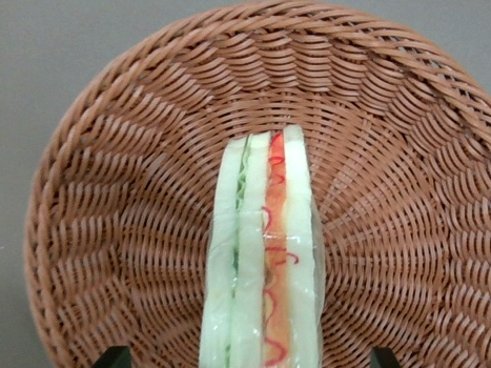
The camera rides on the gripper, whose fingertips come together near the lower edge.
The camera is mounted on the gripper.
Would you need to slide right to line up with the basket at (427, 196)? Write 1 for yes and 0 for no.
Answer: 1
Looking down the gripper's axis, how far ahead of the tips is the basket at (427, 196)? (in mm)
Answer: 106
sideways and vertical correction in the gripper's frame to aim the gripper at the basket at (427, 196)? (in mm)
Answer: right 104; up 53
